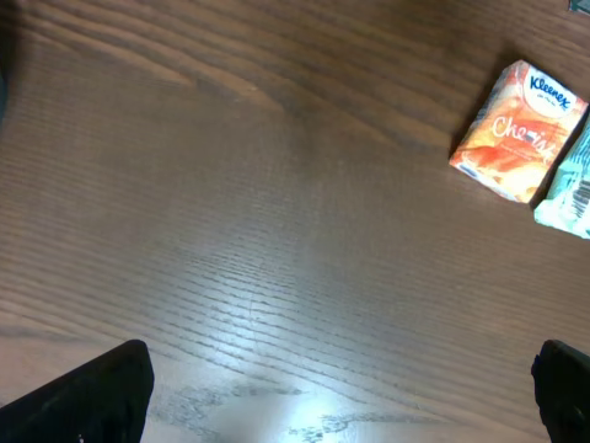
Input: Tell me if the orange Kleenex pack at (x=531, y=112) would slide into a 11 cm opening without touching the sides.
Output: Yes
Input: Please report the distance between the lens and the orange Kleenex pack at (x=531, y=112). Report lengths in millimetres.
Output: I'd say 239 mm.
